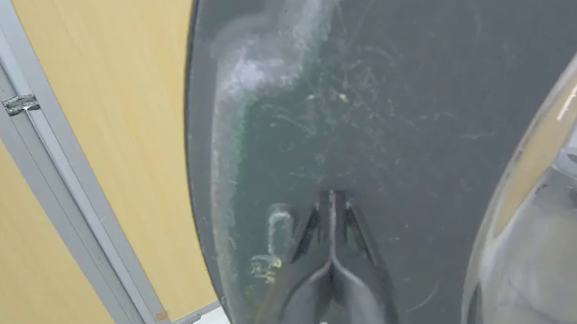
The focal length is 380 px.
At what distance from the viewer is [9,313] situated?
19.99 inches

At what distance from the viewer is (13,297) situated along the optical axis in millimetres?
506

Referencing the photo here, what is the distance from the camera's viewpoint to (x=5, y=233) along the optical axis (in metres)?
0.497

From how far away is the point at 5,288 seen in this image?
50.5 centimetres

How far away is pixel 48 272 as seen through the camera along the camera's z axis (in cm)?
52.7
